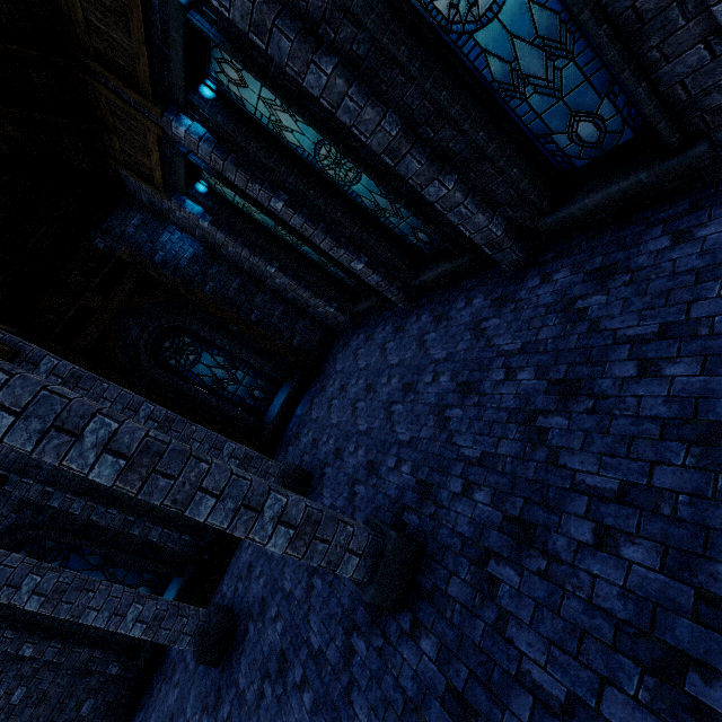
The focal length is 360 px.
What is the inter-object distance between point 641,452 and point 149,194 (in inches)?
437

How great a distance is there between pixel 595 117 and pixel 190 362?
10444mm

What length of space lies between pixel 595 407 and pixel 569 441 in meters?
0.39

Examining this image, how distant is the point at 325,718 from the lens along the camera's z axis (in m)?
4.03

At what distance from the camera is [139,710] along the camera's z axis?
8859 mm

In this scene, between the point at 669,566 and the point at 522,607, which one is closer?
the point at 669,566

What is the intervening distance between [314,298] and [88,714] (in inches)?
461

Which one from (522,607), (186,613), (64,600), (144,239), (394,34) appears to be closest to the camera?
(522,607)

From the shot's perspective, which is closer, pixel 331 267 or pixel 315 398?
pixel 331 267

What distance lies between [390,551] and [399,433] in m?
2.17

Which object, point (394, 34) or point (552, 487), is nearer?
point (552, 487)

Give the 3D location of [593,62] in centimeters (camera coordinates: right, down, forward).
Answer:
(218, -279, 337)

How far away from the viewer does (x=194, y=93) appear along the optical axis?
18.5 feet

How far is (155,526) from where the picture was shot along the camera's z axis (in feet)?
31.3

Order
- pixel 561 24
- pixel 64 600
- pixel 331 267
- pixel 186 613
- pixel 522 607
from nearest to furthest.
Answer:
pixel 522 607 < pixel 561 24 < pixel 64 600 < pixel 186 613 < pixel 331 267

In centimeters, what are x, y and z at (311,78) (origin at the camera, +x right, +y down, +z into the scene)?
(-58, -331, 423)

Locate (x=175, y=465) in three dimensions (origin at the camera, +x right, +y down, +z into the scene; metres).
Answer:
(-1.62, 0.91, 3.15)

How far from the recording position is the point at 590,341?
379 centimetres

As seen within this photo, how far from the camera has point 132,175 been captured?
27.5ft

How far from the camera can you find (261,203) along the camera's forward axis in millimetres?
7625

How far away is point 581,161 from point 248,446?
9.71m

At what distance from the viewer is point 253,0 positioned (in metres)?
3.76

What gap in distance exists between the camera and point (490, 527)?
3600 mm
